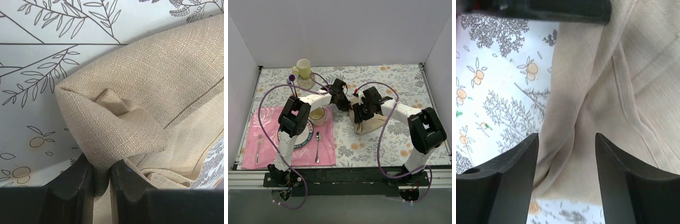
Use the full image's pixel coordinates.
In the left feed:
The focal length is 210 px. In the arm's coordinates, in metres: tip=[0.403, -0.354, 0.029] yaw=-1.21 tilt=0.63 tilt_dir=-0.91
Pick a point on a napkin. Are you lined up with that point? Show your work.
Napkin: pixel (175, 88)
Going straight down, the gripper lands at: (96, 145)
Offset right in the picture ≈ 0.054 m
Offset up in the picture ≈ 0.039 m
Picture right, in the arm's axes = (cos(yaw), sin(yaw)) = (cos(-1.21), sin(-1.21)) = (0.353, -0.936)
Picture up, in the arm's axes = (-sin(yaw), cos(yaw)) = (0.936, 0.353)
Move = offset right × picture right + offset up × picture up = 0.054 × (0.353, -0.936) + 0.039 × (0.936, 0.353) = (0.056, -0.037) m
New position = tip + move = (0.403, -0.354) + (0.056, -0.037) = (0.459, -0.391) m
Distance to move = √(0.056² + (-0.037)²) = 0.067 m
Lined up (within 0.02 m)? 0.067 ≥ 0.02, so no
